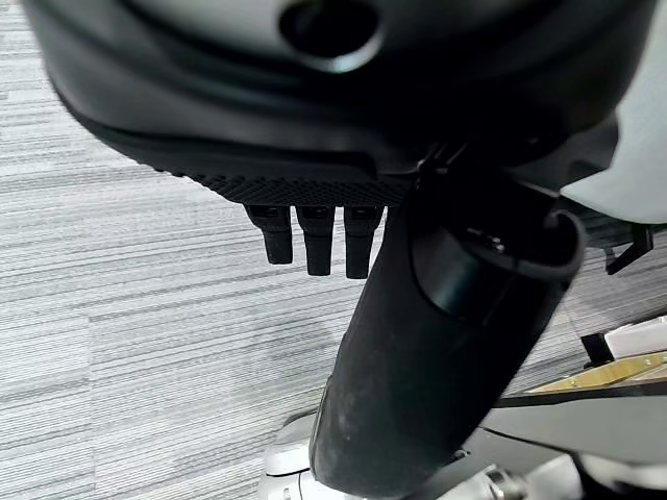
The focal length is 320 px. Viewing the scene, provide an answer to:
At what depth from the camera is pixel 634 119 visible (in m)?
0.488

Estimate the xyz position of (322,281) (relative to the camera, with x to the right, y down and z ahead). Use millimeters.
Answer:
(-53, 43, 654)

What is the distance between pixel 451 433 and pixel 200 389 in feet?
1.898

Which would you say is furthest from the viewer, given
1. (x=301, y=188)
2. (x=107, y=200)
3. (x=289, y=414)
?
(x=107, y=200)

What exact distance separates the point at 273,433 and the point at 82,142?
70.5 centimetres

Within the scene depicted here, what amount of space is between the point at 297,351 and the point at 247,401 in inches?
4.61

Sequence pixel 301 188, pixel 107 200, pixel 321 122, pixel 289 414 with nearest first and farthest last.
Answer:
pixel 321 122, pixel 301 188, pixel 289 414, pixel 107 200

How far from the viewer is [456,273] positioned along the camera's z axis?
51 millimetres

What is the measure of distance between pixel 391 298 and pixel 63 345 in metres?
0.687

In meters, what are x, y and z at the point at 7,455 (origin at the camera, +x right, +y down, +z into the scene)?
(-0.514, 0.295, 0.464)

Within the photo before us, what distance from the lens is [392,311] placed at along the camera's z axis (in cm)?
6.5

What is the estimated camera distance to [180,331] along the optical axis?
1.879ft

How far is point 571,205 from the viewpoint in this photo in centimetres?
80.6

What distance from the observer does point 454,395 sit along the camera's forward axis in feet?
0.209

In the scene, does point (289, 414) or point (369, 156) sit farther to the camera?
point (289, 414)

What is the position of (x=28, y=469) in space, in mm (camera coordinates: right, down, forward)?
(-479, 314, 464)

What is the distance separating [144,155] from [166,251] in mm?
638

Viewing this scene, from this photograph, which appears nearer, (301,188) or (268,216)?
(301,188)

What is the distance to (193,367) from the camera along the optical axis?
1.824ft

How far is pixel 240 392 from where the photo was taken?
1.821 feet

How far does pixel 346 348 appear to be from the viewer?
0.288 feet

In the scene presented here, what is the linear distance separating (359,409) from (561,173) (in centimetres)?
7.6

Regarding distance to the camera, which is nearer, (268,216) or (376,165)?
(376,165)
